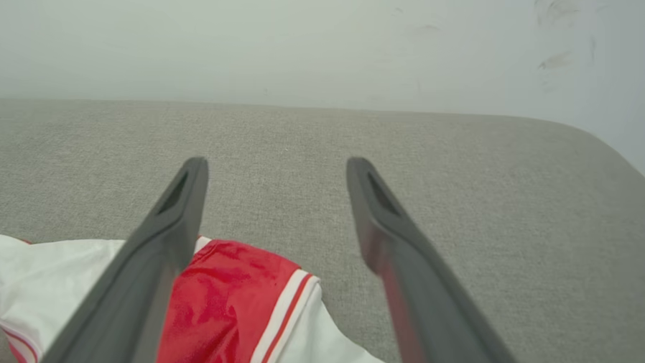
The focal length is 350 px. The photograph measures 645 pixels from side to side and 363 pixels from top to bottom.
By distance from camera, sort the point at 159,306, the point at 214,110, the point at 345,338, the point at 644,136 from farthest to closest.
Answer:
the point at 644,136 > the point at 214,110 > the point at 345,338 > the point at 159,306

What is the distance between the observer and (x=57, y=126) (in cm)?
40.4

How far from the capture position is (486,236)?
1.030 ft

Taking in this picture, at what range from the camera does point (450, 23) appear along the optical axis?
0.55 meters

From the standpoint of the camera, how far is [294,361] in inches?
8.28

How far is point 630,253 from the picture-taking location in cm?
31.6

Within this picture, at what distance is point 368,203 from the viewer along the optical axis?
9.1 cm

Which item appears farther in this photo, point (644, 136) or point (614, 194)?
point (644, 136)

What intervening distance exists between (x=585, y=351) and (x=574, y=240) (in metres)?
0.10

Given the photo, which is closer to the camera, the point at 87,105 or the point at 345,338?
the point at 345,338

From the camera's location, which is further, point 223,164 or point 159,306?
point 223,164

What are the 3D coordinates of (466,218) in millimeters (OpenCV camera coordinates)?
(123, 31, 326)

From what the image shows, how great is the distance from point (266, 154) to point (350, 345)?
0.21 metres

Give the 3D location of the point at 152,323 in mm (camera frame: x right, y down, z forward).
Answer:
(-33, 28, 67)

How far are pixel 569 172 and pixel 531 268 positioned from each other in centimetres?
15.7

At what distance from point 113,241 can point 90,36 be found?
517 mm

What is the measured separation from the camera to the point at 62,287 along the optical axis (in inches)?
8.05

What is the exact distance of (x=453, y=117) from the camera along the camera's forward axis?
481mm

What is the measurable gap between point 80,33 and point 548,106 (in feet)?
2.75

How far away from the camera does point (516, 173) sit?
38.2 centimetres

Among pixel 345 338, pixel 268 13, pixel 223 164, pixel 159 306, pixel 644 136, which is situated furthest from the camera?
pixel 644 136

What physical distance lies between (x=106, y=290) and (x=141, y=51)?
64.7 centimetres

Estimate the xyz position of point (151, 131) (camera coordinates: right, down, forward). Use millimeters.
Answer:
(-208, -61, 402)
